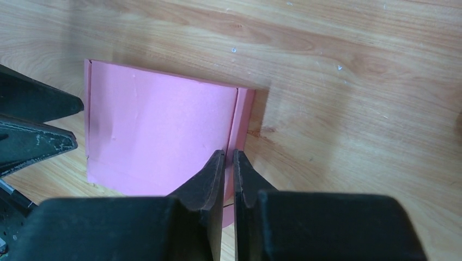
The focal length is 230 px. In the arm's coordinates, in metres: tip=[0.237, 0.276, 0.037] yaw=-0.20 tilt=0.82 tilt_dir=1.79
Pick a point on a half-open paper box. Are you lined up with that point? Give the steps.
Half-open paper box: at (164, 117)
Spot straight below the gripper: (235, 148)
Gap right in the picture ≈ -0.040 m
Gap up in the picture ≈ 0.025 m
Picture right, in the arm's axes = (cos(yaw), sin(yaw)) = (cos(-0.20), sin(-0.20)) = (0.980, -0.199)
Picture up, in the arm's axes = (-sin(yaw), cos(yaw)) = (0.199, 0.980)
Move = gap right × picture right + gap up × picture up = -0.040 × (0.980, -0.199) + 0.025 × (0.199, 0.980) = (-0.034, 0.032) m
New position = tip + move = (0.237, 0.276) + (-0.034, 0.032) = (0.203, 0.308) m
Distance to move = √((-0.034)² + 0.032²) = 0.047 m
Lined up (within 0.02 m)? 0.047 ≥ 0.02, so no
